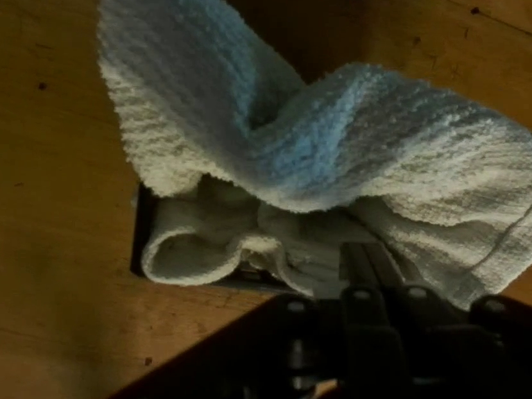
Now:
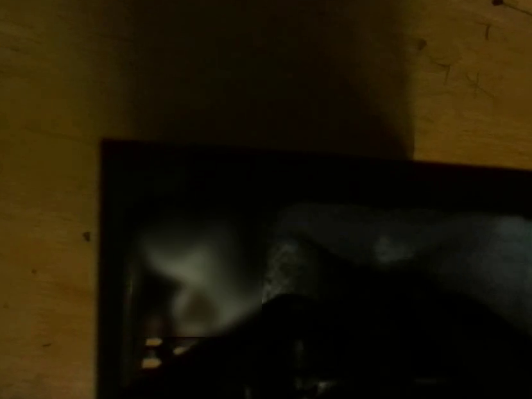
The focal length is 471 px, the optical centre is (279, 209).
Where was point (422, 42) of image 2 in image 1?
[417, 39]
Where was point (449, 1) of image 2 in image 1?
[439, 9]
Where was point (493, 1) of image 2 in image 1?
[471, 10]
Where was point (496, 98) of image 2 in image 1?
[470, 82]
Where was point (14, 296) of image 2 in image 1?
[123, 197]
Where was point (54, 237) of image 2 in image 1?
hidden
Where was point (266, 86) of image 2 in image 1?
[303, 64]
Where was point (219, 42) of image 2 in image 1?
[272, 31]
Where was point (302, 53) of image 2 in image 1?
[330, 42]
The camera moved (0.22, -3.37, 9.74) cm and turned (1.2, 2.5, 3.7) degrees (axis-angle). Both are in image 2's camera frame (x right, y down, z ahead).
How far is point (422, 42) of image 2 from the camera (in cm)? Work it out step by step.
Match in image 1: (417, 39)
Lens distortion: small
Corrected for the turn = (417, 39) rotated by (-1.2, -2.5, -3.7) degrees = (383, 44)
Disparity in x = 383 - 422 = -39 px
Pixels from centre = 383 - 279 = 104 px
Depth = (focal length * move right - pixels from centre * move ahead) / disparity = (471 * 0.22 - 104 * 9.74) / (-39) = (103.62 - 1012.96) / (-39) = -909.34 / (-39) = 23.3 cm
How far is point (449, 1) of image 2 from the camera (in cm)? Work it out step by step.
Match in image 1: (439, 9)
Lens distortion: small
Corrected for the turn = (439, 9) rotated by (-1.2, -2.5, -3.7) degrees = (403, 14)
Disparity in x = 403 - 449 = -46 px
Pixels from centre = 403 - 279 = 124 px
Depth = (focal length * move right - pixels from centre * move ahead) / disparity = (471 * 0.22 - 124 * 9.74) / (-46) = (103.62 - 1207.76) / (-46) = -1104.14 / (-46) = 24.0 cm
